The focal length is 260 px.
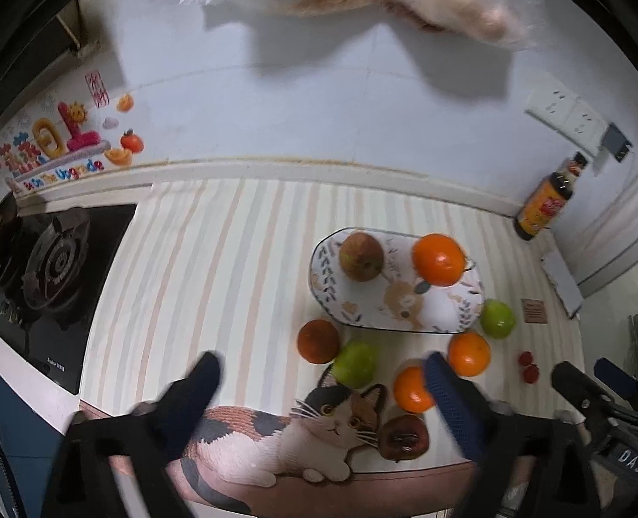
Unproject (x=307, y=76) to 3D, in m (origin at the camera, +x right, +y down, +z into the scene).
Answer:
(-0.017, -0.258, 0.304)

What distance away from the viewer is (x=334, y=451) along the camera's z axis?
0.259 meters

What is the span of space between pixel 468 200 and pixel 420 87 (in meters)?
0.265

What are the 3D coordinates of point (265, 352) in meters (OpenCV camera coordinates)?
(-0.071, 0.121, 0.321)

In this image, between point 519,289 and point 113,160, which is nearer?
point 519,289

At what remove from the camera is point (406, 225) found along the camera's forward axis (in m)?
0.438

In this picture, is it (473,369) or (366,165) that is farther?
(366,165)

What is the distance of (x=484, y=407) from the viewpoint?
6.3 cm

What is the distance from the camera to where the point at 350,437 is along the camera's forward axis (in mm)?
269

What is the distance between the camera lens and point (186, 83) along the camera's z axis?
0.300m

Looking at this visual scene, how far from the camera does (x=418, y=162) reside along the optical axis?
1.388ft

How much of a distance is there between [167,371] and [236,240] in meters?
0.228

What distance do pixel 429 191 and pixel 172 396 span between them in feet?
1.653

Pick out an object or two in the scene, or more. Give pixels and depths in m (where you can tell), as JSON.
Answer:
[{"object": "dark orange fruit", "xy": [318, 341], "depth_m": 0.292}, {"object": "dark red fruit", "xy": [403, 438], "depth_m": 0.223}, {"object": "large orange", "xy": [438, 259], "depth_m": 0.325}, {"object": "reddish apple", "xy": [360, 255], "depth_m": 0.327}, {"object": "oval patterned plate", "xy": [437, 315], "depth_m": 0.348}, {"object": "dark sauce bottle", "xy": [544, 201]}]

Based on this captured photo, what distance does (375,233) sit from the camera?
393mm

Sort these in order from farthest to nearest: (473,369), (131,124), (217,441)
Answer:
1. (131,124)
2. (473,369)
3. (217,441)

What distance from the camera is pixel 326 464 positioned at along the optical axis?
0.818 ft

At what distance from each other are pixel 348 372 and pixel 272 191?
0.334 m
